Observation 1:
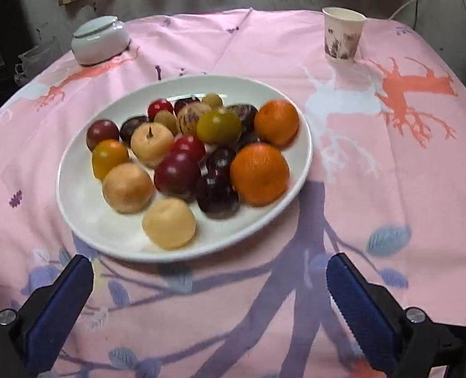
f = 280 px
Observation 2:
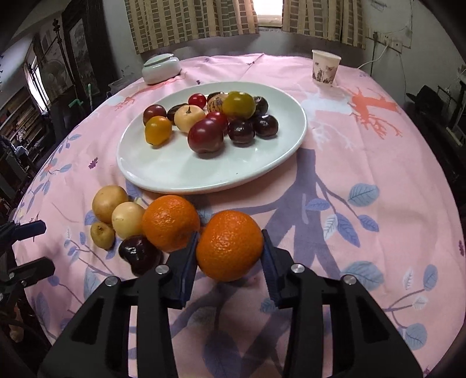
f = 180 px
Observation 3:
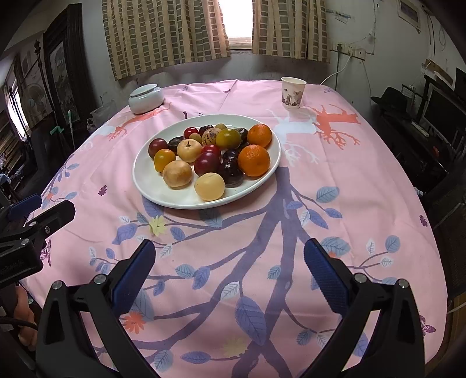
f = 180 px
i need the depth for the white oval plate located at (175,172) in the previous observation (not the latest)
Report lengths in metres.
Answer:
Estimated at 0.196 m.
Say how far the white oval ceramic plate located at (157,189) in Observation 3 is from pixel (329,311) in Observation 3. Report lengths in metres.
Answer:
Roughly 0.287 m.
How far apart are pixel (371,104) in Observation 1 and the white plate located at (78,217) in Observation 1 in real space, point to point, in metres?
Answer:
That's roughly 0.353 m.
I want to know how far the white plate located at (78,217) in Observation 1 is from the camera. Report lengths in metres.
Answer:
0.223 m or so.
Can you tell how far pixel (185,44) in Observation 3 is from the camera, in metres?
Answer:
Roughly 0.766 m from the viewpoint.
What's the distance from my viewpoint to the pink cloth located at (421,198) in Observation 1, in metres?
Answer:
Depth: 0.219 m.
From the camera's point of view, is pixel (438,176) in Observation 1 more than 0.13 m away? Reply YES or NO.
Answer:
YES
